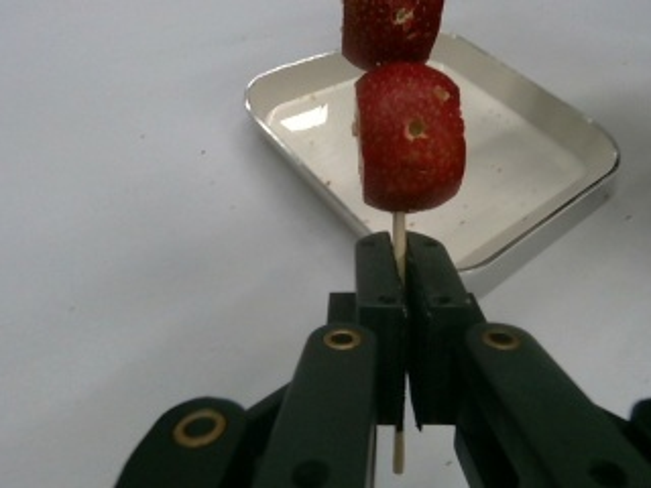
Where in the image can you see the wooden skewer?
[399, 242]

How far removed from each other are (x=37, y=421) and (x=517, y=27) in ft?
1.23

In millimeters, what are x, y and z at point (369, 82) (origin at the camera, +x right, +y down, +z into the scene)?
(9, -32, 86)

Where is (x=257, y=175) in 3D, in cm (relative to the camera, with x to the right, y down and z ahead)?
(-3.2, -3.2, 21.1)

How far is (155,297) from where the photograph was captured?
0.17 meters

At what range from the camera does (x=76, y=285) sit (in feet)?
0.56

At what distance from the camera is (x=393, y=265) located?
9.0 centimetres

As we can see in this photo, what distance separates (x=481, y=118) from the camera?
0.25 m

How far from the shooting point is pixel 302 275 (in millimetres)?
178

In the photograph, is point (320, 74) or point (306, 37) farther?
point (306, 37)

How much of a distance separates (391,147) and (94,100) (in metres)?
0.21

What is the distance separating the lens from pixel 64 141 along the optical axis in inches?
8.61

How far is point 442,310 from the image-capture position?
7.4cm

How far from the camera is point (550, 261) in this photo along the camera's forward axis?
0.19 m

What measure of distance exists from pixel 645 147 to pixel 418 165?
23.9 cm

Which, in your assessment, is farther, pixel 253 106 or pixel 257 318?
pixel 253 106

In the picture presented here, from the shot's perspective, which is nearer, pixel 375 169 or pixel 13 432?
pixel 375 169

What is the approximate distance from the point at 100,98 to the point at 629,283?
27.5 cm
